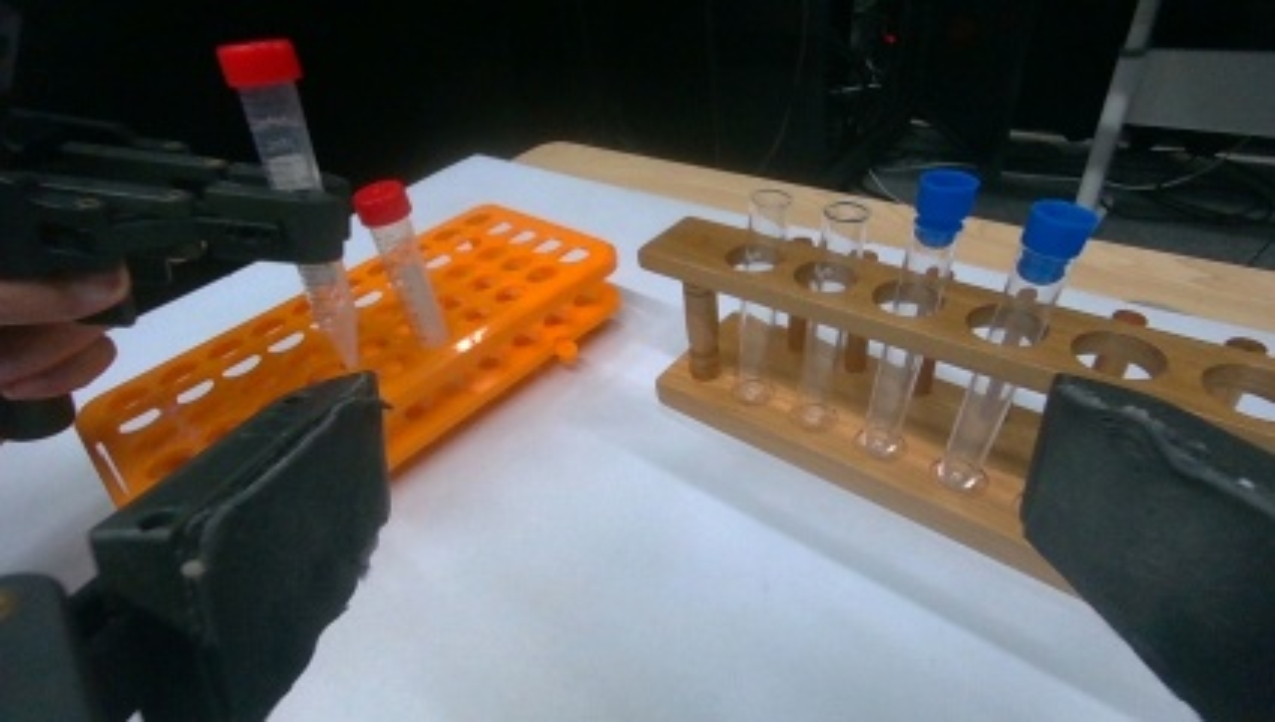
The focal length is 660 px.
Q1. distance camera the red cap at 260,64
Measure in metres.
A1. 0.196 metres or so.

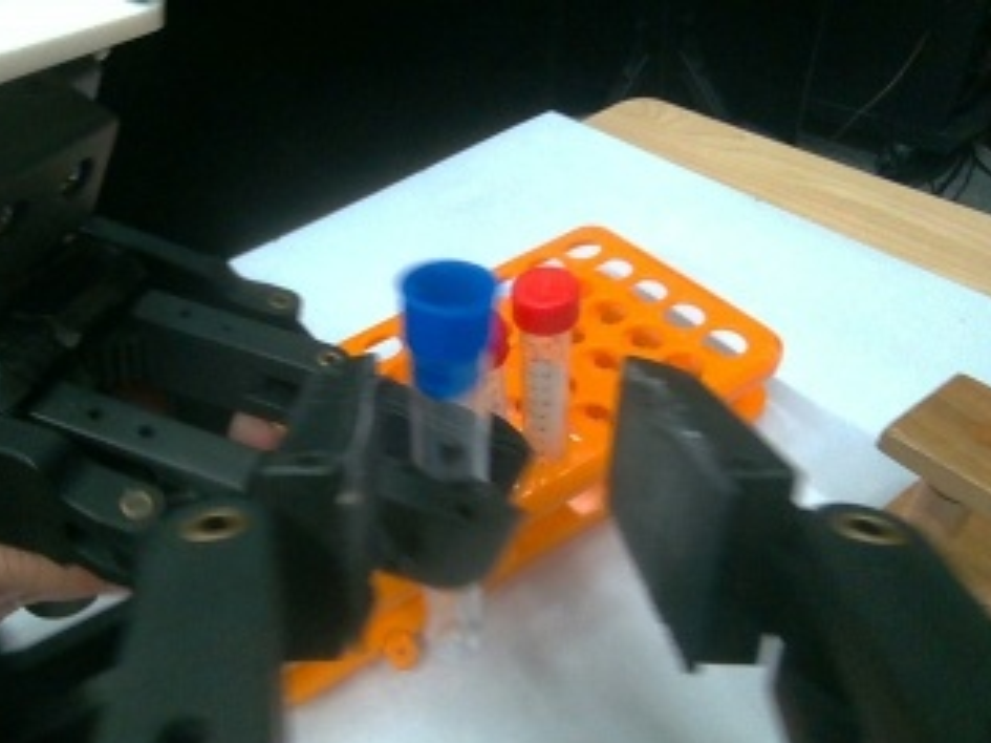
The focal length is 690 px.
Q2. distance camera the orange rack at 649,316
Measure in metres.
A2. 0.293 metres or so.

